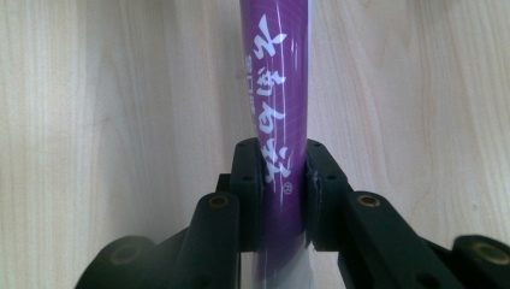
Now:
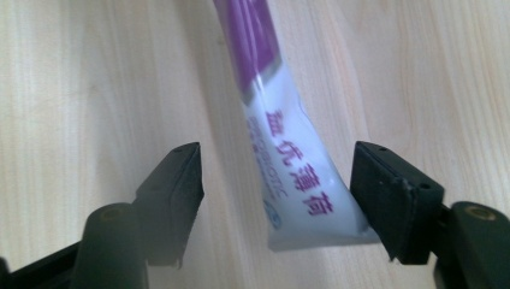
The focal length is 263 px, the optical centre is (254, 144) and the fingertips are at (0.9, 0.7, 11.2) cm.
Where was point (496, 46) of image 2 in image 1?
out of view
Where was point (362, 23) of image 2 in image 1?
[384, 60]
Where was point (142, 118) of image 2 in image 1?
[156, 153]
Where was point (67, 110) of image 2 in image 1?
[81, 142]
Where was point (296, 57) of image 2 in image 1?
[315, 93]
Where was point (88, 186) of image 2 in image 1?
[99, 222]
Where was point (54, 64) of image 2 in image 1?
[69, 94]
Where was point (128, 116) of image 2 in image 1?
[142, 150]
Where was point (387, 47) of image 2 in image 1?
[409, 86]
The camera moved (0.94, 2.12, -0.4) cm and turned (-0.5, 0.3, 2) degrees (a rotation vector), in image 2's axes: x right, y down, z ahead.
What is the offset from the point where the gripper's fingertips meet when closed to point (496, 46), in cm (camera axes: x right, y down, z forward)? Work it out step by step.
Match in image 1: out of view, so can't triangulate
Depth ≈ 17.2 cm
Right of the camera ≈ 16.0 cm
Down from the camera ≈ -6.5 cm
From the fingertips = (right, down, depth) - fingertips = (16.0, -6.5, 17.2) - (0.9, 0.7, 11.2) = (15.1, -7.2, 6.0) cm
Between the fingers? no
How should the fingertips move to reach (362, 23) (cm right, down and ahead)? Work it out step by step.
Match in image 1: (384, 60)
Lens distortion: small
Without the rotation = (384, 60) rotated by (0.5, -0.3, -2) degrees = (380, 53)
Parallax in y = 53 - 23 = 30 px
Pixels from centre = 53 - 144 = -91 px
Depth = (focal length * move down - pixels from centre * move ahead) / parallax = (263 * 2.12 - (-91) * (-0.4)) / 30 = (557.56 - 36.4) / 30 = 521.16 / 30 = 17.4 cm
Right of the camera = (x - centre x) * depth / focal length = (362 - 254) * 17.4 / 263 = 7.1 cm
Down from the camera = (y - centre y) * depth / focal length = (23 - 144) * 17.4 / 263 = -8.0 cm
From the fingertips = (right, down, depth) - fingertips = (7.1, -8.0, 17.4) - (0.9, 0.7, 11.2) = (6.2, -8.7, 6.2) cm
Between the fingers? no
